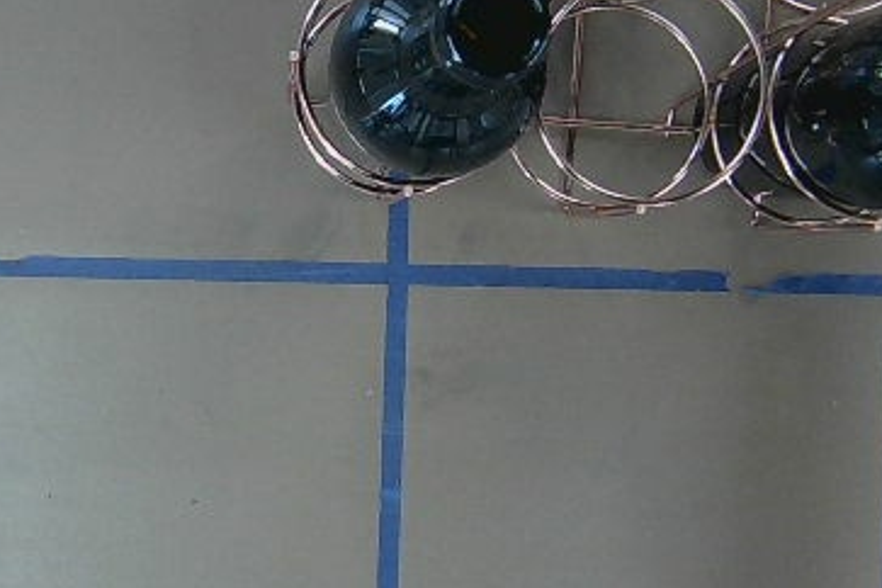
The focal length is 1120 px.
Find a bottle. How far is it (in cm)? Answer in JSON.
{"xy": [443, 40], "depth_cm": 27.3}
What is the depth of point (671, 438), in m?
0.528
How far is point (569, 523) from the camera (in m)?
0.529
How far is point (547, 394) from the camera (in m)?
0.528
